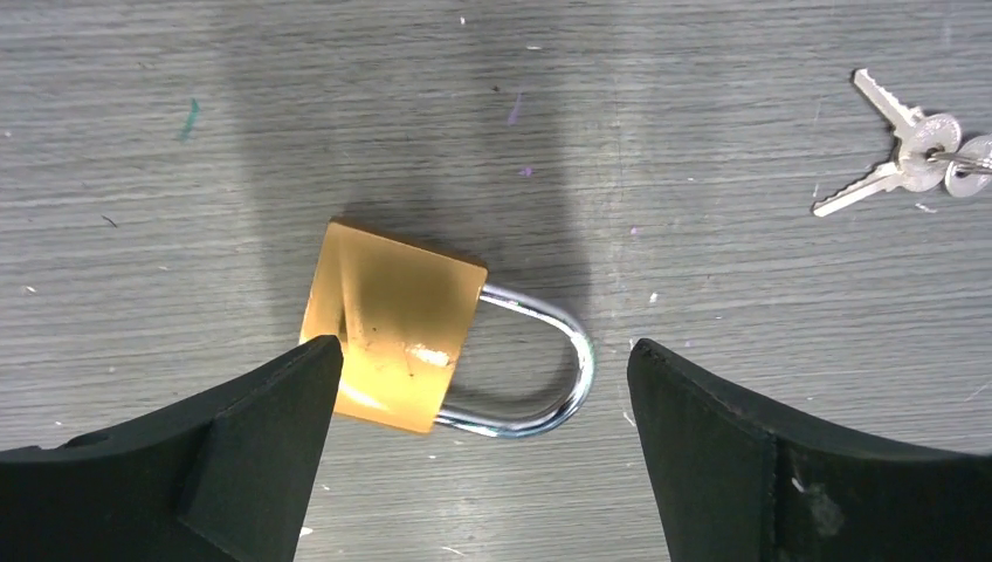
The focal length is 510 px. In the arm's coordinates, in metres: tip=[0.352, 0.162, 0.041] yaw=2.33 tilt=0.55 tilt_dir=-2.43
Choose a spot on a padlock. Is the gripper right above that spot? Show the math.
Padlock: pixel (398, 292)
Spot straight below the gripper: (478, 313)
Gap right in the image ≈ -0.024 m
Gap up in the image ≈ 0.016 m
Image right, in the arm's axes = (cos(yaw), sin(yaw)) = (cos(2.33), sin(2.33)) = (-0.688, 0.725)
Image up, in the arm's axes = (-sin(yaw), cos(yaw)) = (-0.725, -0.688)
Move = gap right × image right + gap up × image up = -0.024 × (-0.688, 0.725) + 0.016 × (-0.725, -0.688) = (0.005, -0.028) m
New position = tip + move = (0.352, 0.162) + (0.005, -0.028) = (0.357, 0.134) m
Distance to move = √(0.005² + (-0.028)²) = 0.028 m
Lined up (within 0.02 m)? 0.028 ≥ 0.02, so no
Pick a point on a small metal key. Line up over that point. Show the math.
Small metal key: pixel (928, 135)
Spot straight below the gripper: (478, 313)
Gap right in the image ≈ 0.143 m
Gap up in the image ≈ 0.060 m
Image right, in the arm's axes = (cos(yaw), sin(yaw)) = (cos(2.33), sin(2.33)) = (-0.688, 0.725)
Image up, in the arm's axes = (-sin(yaw), cos(yaw)) = (-0.725, -0.688)
Move = gap right × image right + gap up × image up = 0.143 × (-0.688, 0.725) + 0.060 × (-0.725, -0.688) = (-0.142, 0.062) m
New position = tip + move = (0.352, 0.162) + (-0.142, 0.062) = (0.210, 0.224) m
Distance to move = √((-0.142)² + 0.062²) = 0.155 m
Lined up already (within 0.02 m)? 0.155 ≥ 0.02, so no
